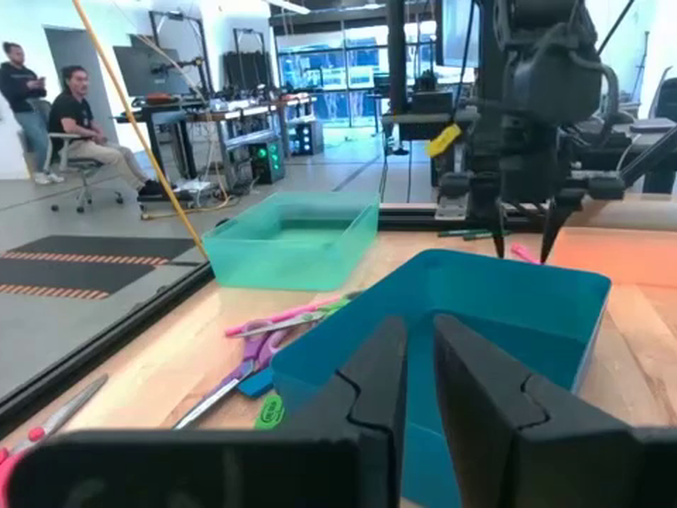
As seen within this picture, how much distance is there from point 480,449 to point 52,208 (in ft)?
18.728

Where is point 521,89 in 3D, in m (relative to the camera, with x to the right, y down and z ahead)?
(0.151, -0.136, 0.366)

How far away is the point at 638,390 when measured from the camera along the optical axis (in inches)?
13.43

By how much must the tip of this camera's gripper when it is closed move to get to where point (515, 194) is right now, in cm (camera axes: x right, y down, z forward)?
(14.1, -7.5, 29.5)

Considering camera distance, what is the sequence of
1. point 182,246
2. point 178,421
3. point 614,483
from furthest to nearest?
point 182,246 → point 178,421 → point 614,483

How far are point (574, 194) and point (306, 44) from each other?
4.565 metres

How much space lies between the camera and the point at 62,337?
7.759 ft

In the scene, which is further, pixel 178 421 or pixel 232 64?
pixel 232 64

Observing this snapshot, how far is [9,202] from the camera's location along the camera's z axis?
17.020 ft

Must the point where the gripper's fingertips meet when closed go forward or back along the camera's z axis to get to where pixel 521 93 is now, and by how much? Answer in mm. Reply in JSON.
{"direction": "forward", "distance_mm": 259}

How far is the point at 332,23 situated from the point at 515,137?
4520 mm

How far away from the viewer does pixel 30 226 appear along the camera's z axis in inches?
170.93

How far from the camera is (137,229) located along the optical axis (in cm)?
402.8

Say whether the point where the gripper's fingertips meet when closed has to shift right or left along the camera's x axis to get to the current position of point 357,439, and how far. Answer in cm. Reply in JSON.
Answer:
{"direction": "left", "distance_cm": 1.8}

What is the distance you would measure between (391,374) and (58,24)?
6.473 meters

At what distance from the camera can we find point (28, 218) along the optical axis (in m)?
4.619

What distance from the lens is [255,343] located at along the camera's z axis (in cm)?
45.0

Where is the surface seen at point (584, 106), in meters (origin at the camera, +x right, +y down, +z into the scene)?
(0.196, -0.117, 0.347)

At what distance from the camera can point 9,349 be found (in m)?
2.309

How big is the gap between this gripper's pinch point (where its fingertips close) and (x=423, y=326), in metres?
0.368

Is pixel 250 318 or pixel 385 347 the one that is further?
pixel 250 318

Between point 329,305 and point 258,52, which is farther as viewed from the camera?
point 258,52

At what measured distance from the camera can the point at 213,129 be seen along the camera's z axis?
14.645 ft

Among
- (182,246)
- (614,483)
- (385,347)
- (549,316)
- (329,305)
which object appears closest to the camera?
(614,483)

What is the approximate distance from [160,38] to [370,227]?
4696 millimetres

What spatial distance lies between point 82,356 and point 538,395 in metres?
0.470

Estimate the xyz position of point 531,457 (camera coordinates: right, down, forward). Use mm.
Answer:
(23, 25, 53)
